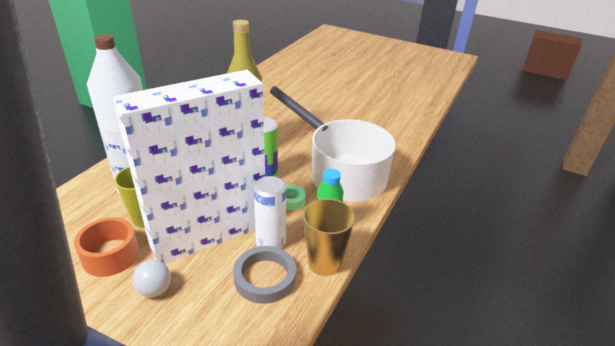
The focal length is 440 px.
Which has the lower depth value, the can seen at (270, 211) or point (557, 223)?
the can seen at (270, 211)
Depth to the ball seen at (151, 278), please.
662 millimetres
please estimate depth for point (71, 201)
867 millimetres
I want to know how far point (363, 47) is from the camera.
1593 millimetres
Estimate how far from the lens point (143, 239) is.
793 millimetres
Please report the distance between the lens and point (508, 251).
1888 millimetres
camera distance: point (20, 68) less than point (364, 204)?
yes
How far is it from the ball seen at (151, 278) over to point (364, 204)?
431 millimetres
